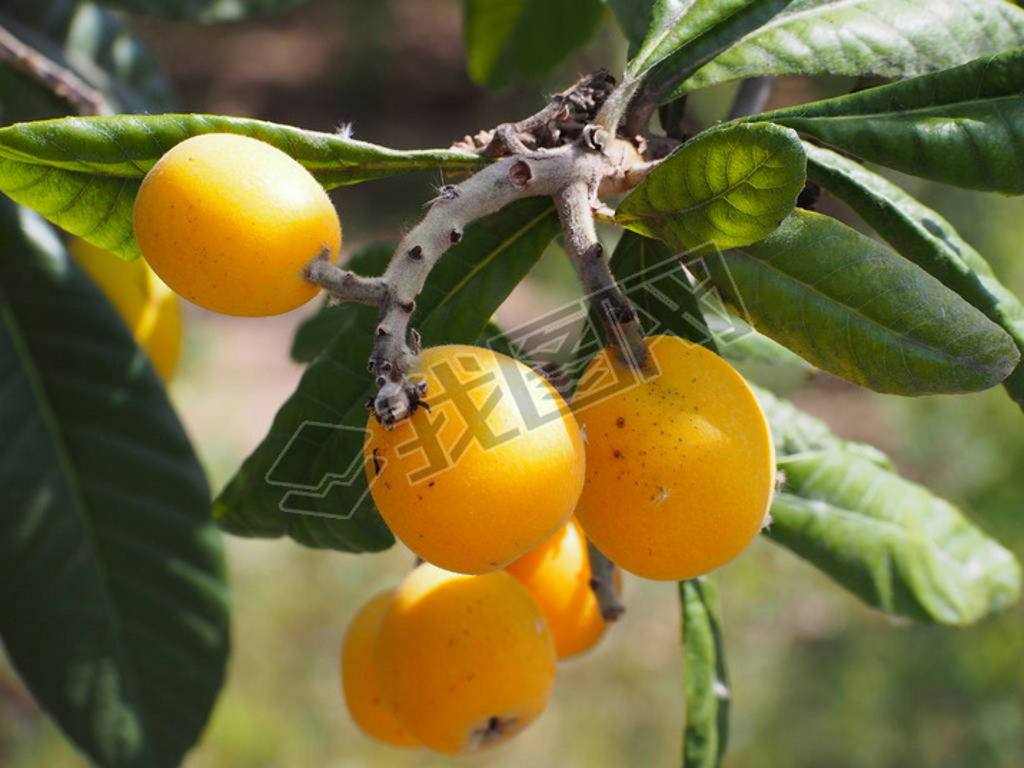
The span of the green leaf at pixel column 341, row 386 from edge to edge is 3.7cm.
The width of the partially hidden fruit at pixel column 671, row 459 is 3.0cm.
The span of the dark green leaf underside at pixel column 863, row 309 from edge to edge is 2.2cm.
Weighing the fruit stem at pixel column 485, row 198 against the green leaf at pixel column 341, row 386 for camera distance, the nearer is the fruit stem.
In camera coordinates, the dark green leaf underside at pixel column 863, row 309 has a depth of 23.5cm.
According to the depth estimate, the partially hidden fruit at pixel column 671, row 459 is 23.8cm from the camera.
